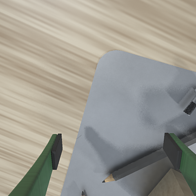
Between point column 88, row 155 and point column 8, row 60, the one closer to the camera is point column 8, row 60.
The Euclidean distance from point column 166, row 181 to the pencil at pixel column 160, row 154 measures 1.1 inches.
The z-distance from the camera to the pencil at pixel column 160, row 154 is 6.1 inches.
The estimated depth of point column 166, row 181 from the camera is 6.4 inches.
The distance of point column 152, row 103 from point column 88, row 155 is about 2.9 inches.
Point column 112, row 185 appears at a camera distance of 7.0 inches.
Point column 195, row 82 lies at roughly 5.6 inches from the camera.
